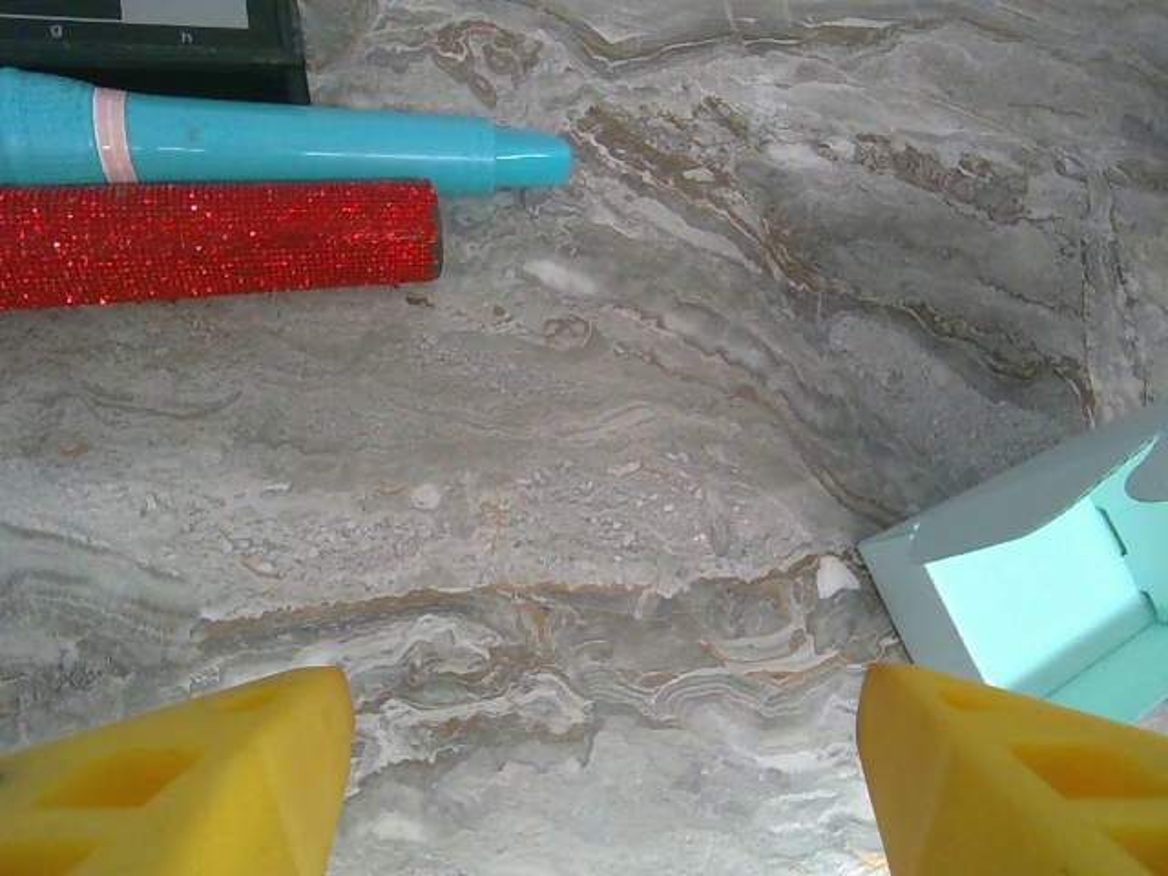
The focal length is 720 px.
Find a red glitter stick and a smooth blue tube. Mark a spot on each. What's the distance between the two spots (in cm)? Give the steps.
Red glitter stick: at (79, 245), depth ≈ 23.2 cm
Smooth blue tube: at (179, 137), depth ≈ 25.0 cm
Difference in the image plane ≈ 4.8 cm
Depth difference = 25.0 - 23.2 = 1.8 cm
Distance = sqrt(difference in the image plane^2 + depth difference^2) = sqrt(4.8^2 + 1.8^2) = 5.1 cm
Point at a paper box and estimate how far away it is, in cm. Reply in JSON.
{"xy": [1028, 584], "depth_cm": 34.2}
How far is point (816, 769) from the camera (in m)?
0.29
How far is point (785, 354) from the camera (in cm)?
34.2
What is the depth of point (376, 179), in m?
0.27
